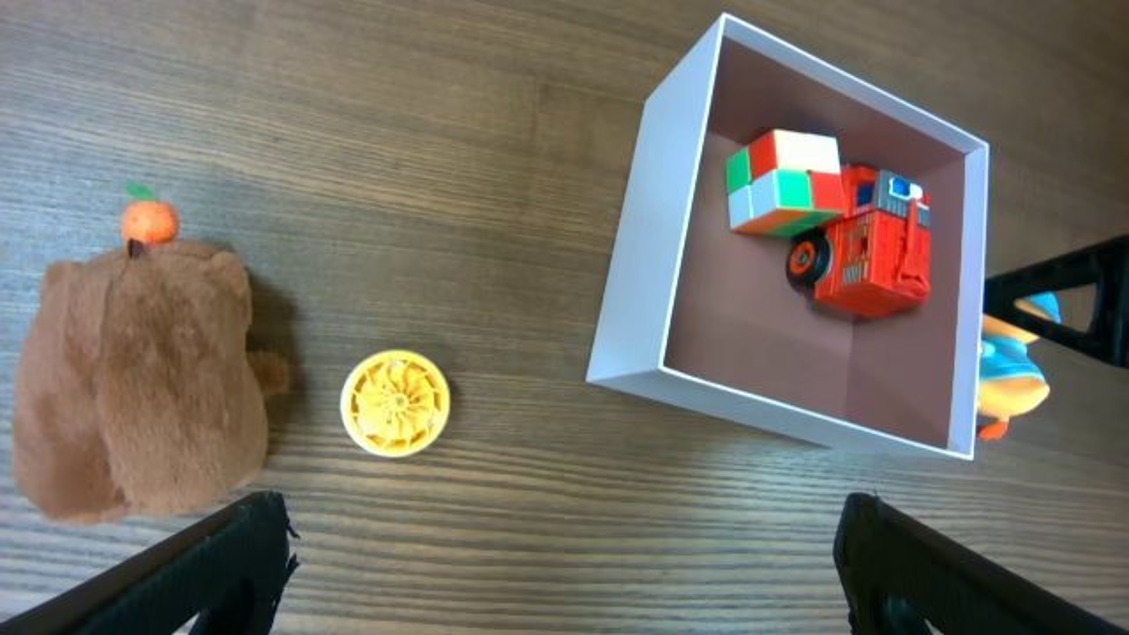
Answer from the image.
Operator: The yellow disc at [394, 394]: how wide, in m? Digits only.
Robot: 0.050
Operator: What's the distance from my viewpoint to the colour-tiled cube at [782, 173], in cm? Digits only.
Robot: 34.0
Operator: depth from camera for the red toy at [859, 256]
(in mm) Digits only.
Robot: 340
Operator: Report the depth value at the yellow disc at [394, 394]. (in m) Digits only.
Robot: 0.272
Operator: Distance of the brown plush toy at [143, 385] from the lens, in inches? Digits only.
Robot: 7.7
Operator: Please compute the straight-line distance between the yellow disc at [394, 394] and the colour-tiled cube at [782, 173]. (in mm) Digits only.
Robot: 253
